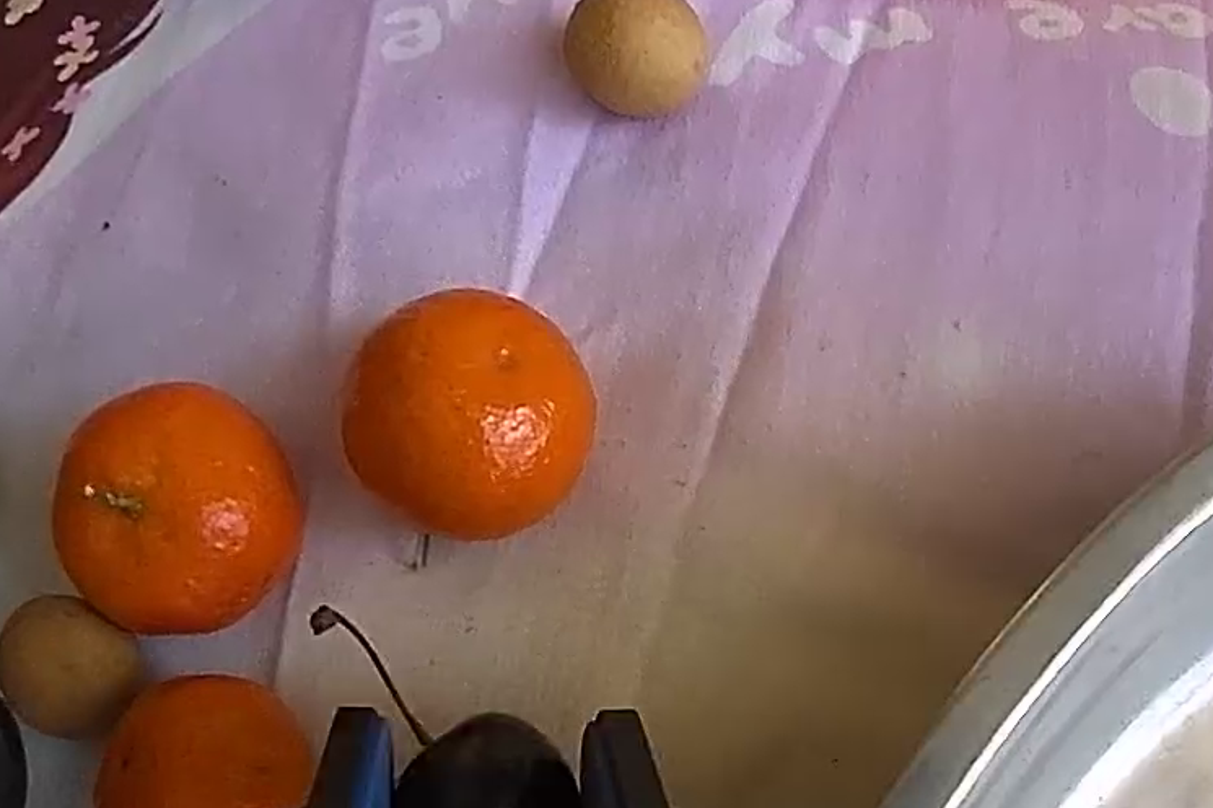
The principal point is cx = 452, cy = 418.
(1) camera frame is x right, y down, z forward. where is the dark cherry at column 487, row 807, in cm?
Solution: (0.2, 4.0, 11.7)
